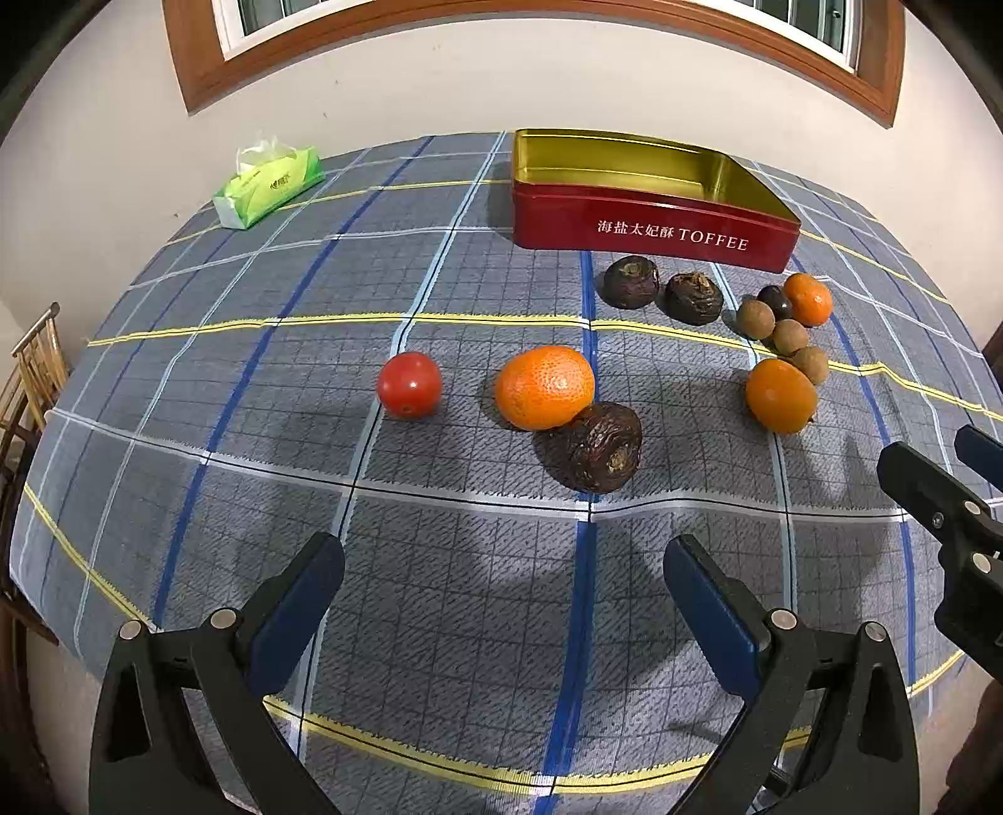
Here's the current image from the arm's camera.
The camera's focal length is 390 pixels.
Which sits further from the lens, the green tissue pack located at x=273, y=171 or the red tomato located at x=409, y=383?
The green tissue pack
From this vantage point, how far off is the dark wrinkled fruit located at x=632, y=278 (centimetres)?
20.4 cm
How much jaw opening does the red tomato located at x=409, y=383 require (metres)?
0.029 m
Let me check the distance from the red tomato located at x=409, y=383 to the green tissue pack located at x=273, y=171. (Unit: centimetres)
40.9 cm
